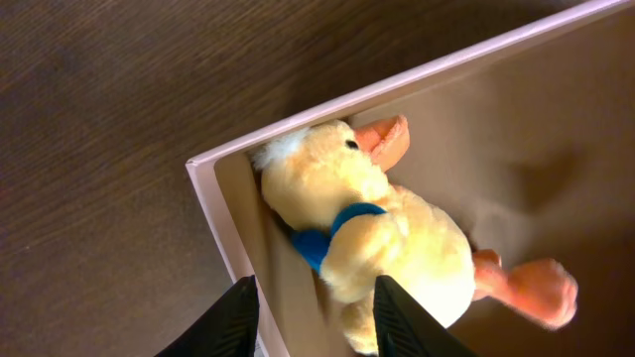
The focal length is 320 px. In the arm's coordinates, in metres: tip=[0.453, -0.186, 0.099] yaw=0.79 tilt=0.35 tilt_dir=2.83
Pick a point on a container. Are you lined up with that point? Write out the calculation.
Container: at (517, 107)
Where the gripper would land: (325, 266)
Offset right in the picture: about 0.092 m
Offset up in the picture: about 0.062 m
Picture right, in the arm's axes = (cos(yaw), sin(yaw)) = (cos(0.79), sin(0.79)) = (0.704, 0.710)
Picture up, in the arm's axes = (-sin(yaw), cos(yaw)) = (-0.710, 0.704)
Move = offset right * picture right + offset up * picture up = 0.092 * (0.704, 0.710) + 0.062 * (-0.710, 0.704) = (0.021, 0.109) m
New position = tip + move = (0.453, -0.186) + (0.021, 0.109) = (0.474, -0.077) m
Distance to move = sqrt(0.021^2 + 0.109^2) = 0.111 m
Lined up (within 0.02 m)? 0.111 >= 0.02, so no
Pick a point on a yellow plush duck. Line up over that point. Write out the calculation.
Yellow plush duck: at (373, 232)
Where the gripper would land: (325, 266)
Offset right in the picture: about 0.016 m
Offset up in the picture: about 0.013 m
Picture right, in the arm's axes = (cos(yaw), sin(yaw)) = (cos(0.79), sin(0.79)) = (0.704, 0.710)
Picture up, in the arm's axes = (-sin(yaw), cos(yaw)) = (-0.710, 0.704)
Move = offset right * picture right + offset up * picture up = 0.016 * (0.704, 0.710) + 0.013 * (-0.710, 0.704) = (0.002, 0.021) m
New position = tip + move = (0.453, -0.186) + (0.002, 0.021) = (0.455, -0.165) m
Distance to move = sqrt(0.002^2 + 0.021^2) = 0.021 m
Already lined up (within 0.02 m)? 0.021 >= 0.02, so no
